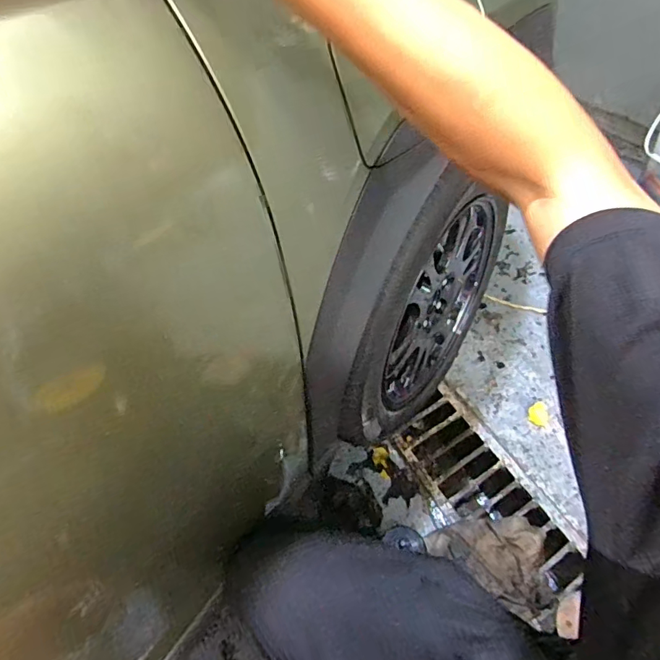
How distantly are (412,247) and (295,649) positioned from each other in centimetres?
52.1

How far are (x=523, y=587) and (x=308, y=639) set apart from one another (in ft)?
1.91

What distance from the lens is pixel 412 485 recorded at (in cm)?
109.1

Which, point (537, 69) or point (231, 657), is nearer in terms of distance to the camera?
point (537, 69)

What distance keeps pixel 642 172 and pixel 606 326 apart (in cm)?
169.9

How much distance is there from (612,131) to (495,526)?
1.61 m

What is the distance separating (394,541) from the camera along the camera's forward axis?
2.556 ft

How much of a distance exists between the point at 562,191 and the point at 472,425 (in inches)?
37.98

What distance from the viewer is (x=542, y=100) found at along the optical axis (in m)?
0.27

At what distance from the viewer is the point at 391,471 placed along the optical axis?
111.5 centimetres

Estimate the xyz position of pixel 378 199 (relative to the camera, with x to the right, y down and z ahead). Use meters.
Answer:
(0.059, -0.162, 0.553)

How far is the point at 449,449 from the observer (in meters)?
1.24

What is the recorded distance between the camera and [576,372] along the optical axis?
26.3 cm

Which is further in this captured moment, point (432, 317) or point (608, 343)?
point (432, 317)

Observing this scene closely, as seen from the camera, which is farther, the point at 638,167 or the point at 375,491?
the point at 638,167

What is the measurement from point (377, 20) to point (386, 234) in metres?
0.34

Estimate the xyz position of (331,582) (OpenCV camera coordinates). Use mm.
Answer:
(4, 277, 578)

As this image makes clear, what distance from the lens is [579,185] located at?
0.27 metres

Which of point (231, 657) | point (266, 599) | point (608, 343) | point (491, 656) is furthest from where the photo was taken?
point (231, 657)

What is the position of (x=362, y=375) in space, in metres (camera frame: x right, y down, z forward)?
(0.055, 0.064, 0.766)

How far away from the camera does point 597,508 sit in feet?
0.93

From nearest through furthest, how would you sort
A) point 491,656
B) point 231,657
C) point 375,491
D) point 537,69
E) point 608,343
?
point 608,343, point 537,69, point 491,656, point 231,657, point 375,491

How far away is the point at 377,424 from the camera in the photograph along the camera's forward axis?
902 mm
